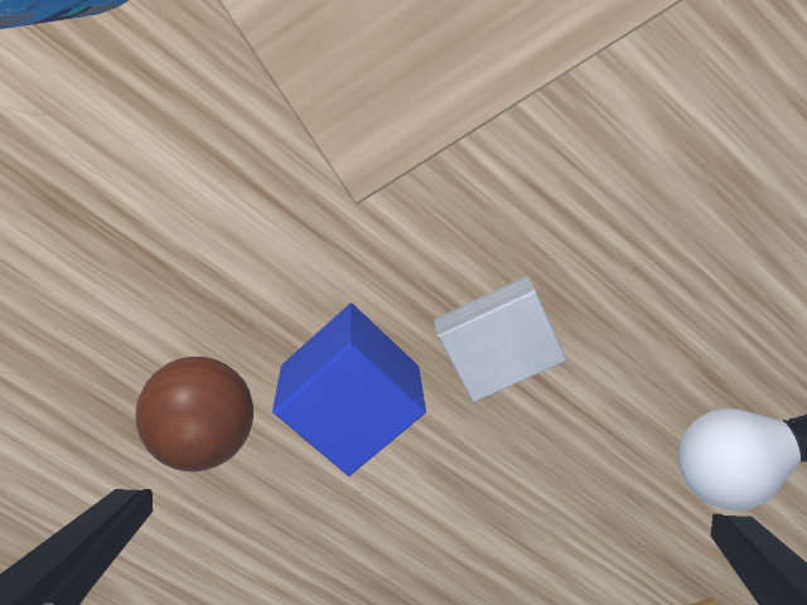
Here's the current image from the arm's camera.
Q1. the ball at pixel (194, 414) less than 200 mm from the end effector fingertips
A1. yes

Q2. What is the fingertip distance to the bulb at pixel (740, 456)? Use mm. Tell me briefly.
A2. Estimated at 175 mm.

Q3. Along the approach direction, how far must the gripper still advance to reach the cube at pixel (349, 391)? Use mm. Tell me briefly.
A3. Roughly 108 mm ahead of the tips.

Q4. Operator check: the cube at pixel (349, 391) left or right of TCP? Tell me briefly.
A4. Left.

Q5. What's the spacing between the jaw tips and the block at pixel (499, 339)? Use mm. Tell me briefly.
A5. Looks like 134 mm.

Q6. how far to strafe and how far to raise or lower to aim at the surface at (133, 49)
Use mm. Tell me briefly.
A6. Correction is 95 mm to the left and 97 mm up.

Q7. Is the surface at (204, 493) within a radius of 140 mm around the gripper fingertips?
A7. no

